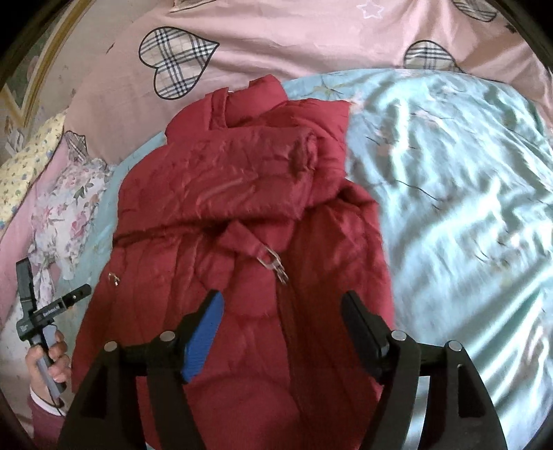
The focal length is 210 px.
Input: The spot at pixel (102, 287): how much farther than the spot at pixel (442, 181)? (in m)
Output: About 0.094 m
Input: Taking depth into account, what's the distance between the spot at pixel (196, 410) and the bed at (449, 180)? (in m)
Output: About 0.367 m
Input: Camera-to-bed at (449, 180) range? (in m)
Output: About 0.192 m
